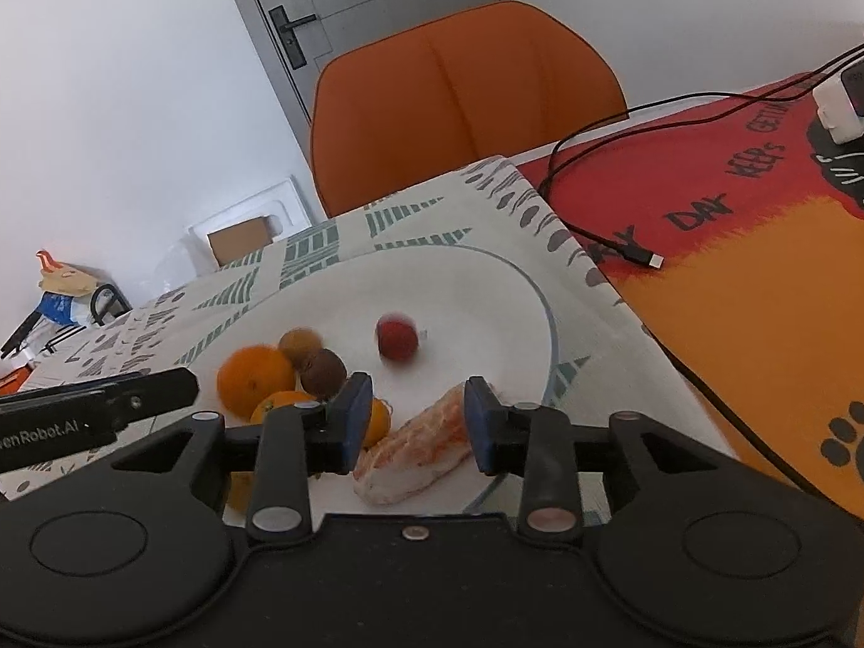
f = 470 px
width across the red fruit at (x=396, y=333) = 2.0 centimeters
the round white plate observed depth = 21.8 centimeters
